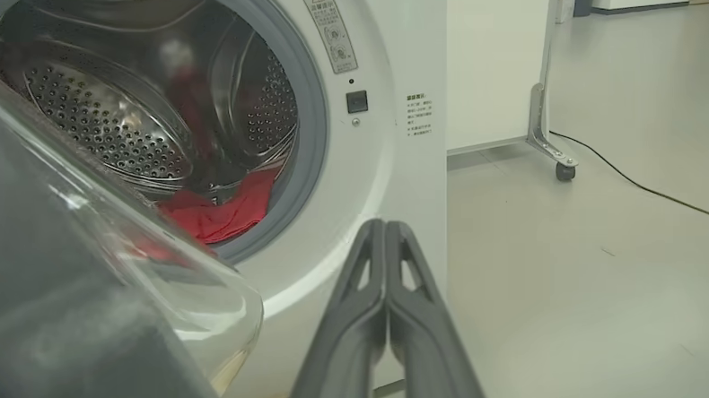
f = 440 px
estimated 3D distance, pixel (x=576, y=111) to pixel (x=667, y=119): 10.7 inches
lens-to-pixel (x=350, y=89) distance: 16.4 inches
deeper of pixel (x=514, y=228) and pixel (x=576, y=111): pixel (x=576, y=111)
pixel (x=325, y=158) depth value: 17.7 inches
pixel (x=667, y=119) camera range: 53.1 inches
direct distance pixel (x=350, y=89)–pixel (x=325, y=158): 3.0 inches
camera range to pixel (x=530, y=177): 44.9 inches
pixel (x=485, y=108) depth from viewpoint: 44.4 inches
